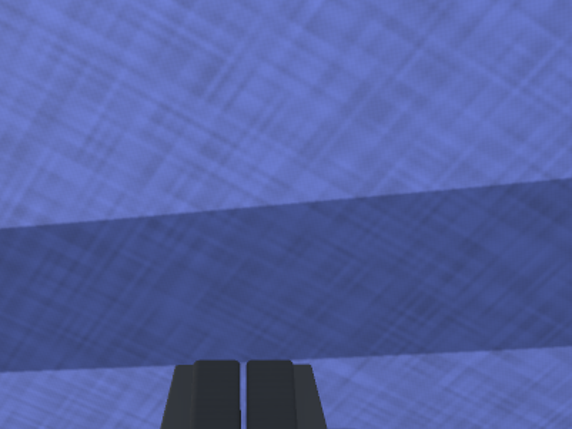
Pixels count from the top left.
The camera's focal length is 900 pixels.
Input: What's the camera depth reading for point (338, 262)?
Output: 0.244m.
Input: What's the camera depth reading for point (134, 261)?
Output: 0.242m.
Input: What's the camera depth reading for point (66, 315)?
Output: 0.253m.
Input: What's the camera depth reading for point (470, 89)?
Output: 0.214m.
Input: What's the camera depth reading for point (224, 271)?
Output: 0.245m.
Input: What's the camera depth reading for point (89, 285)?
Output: 0.247m.
